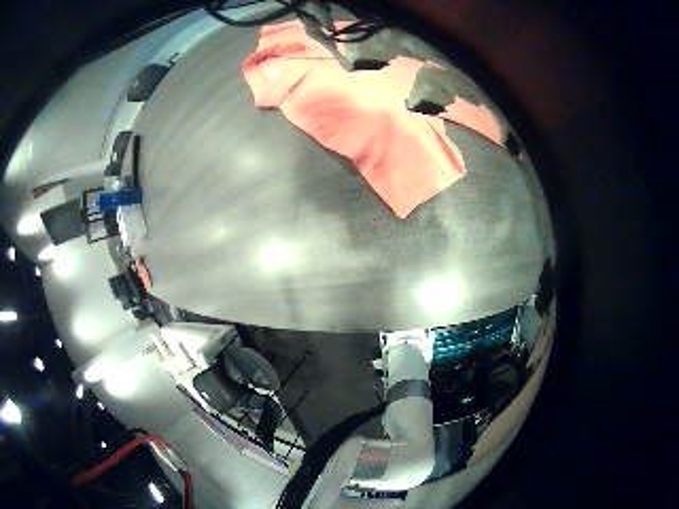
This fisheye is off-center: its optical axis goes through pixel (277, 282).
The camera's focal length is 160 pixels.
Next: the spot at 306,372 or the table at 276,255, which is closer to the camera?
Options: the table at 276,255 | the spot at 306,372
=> the table at 276,255
